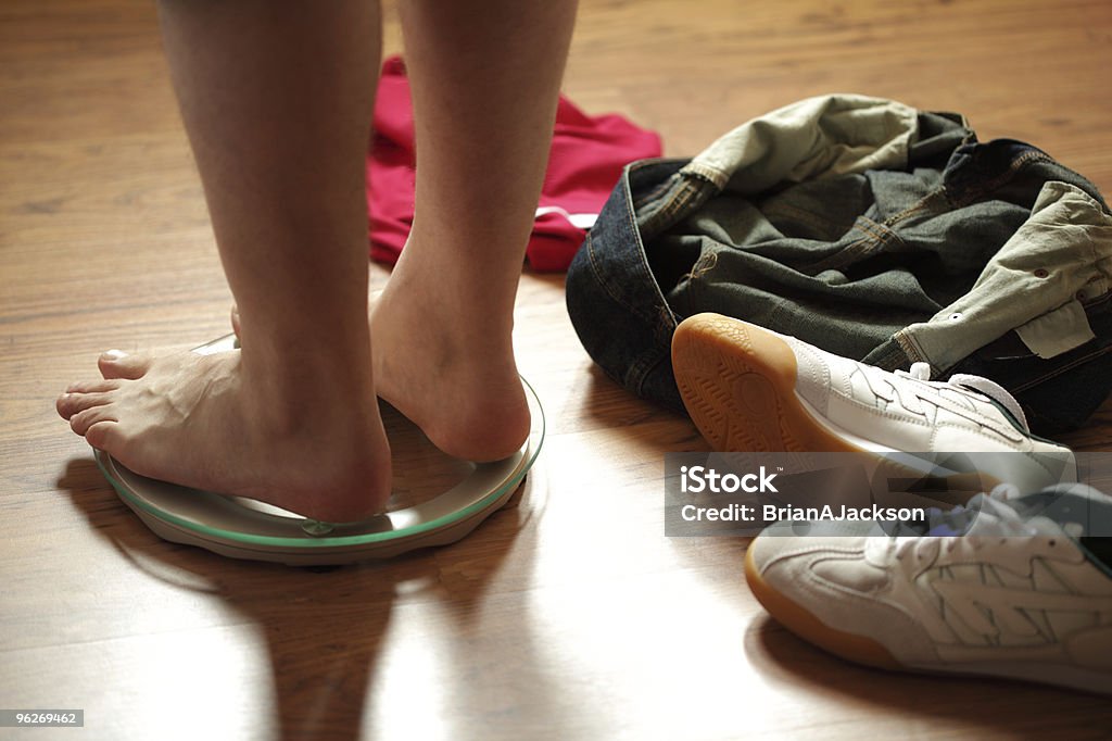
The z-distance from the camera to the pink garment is 147.3 cm.
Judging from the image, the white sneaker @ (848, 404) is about 27.0 cm long.
